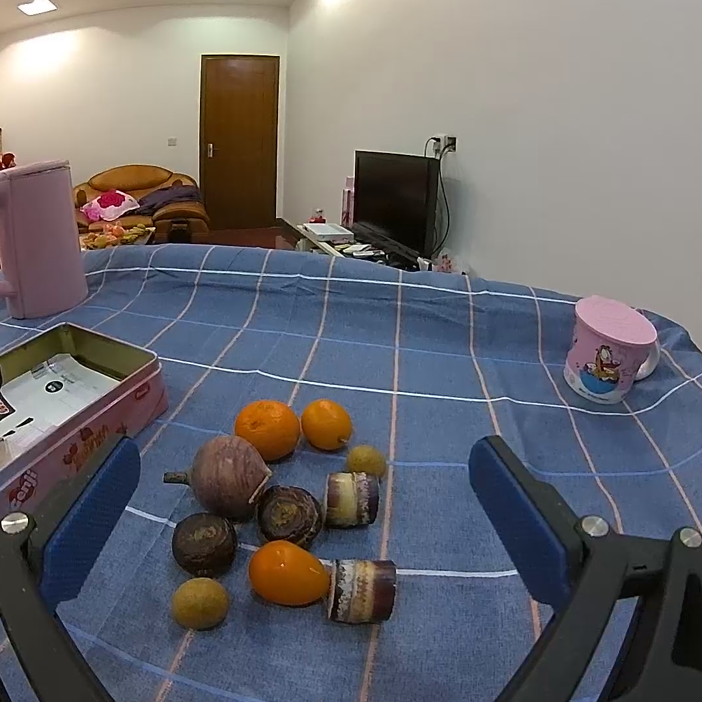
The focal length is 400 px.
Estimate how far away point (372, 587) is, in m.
0.153
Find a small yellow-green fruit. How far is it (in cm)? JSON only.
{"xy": [365, 461], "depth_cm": 24.8}
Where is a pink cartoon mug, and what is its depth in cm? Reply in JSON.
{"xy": [606, 353], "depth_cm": 30.7}
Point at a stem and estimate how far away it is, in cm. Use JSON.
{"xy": [177, 478], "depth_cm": 22.1}
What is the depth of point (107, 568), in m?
0.175
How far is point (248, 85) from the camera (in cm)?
386.3
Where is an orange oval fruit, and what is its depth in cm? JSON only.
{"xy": [287, 573], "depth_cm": 16.4}
